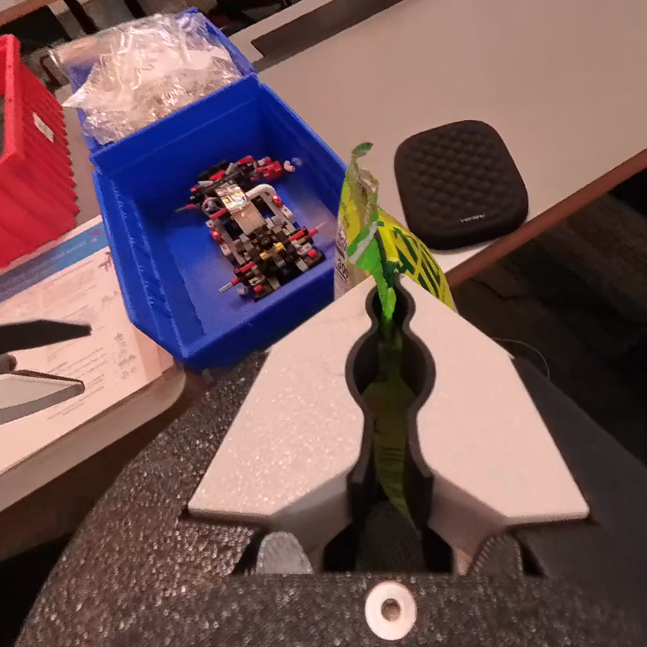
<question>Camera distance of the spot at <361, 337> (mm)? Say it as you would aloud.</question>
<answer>One hundred one millimetres</answer>
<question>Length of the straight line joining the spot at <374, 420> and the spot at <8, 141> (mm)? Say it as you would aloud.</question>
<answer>Five hundred thirty-eight millimetres</answer>
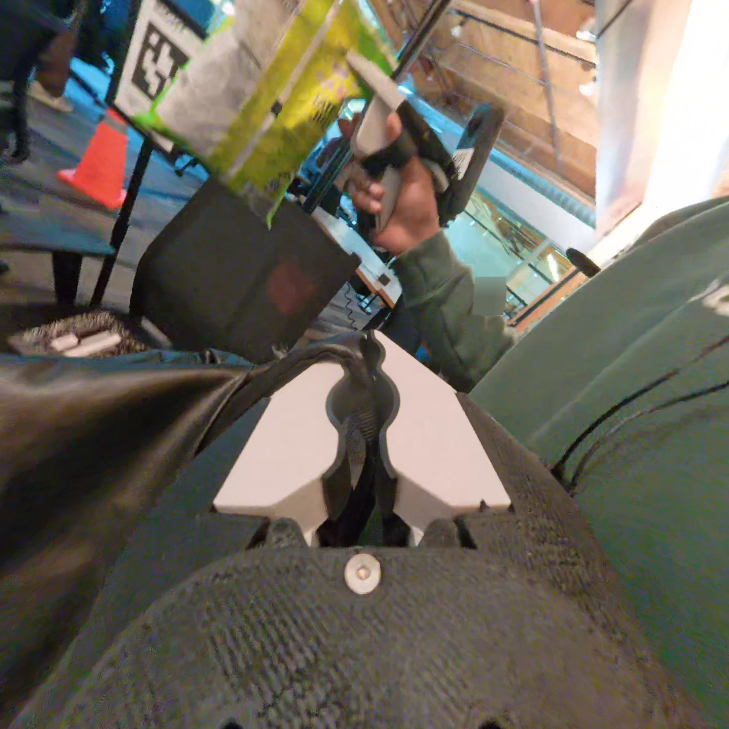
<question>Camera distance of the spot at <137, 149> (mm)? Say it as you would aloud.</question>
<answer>Two thousand eight hundred eighty-one millimetres</answer>
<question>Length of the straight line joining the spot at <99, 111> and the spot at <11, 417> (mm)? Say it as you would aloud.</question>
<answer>Four thousand three hundred sixty millimetres</answer>
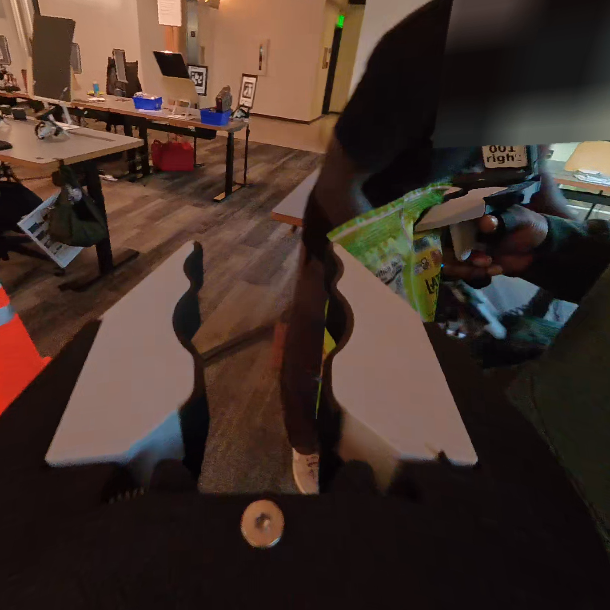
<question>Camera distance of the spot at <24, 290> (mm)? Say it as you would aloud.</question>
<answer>One thousand nine hundred forty-four millimetres</answer>
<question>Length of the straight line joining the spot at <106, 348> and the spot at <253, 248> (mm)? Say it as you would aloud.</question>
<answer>Two thousand eight hundred eleven millimetres</answer>
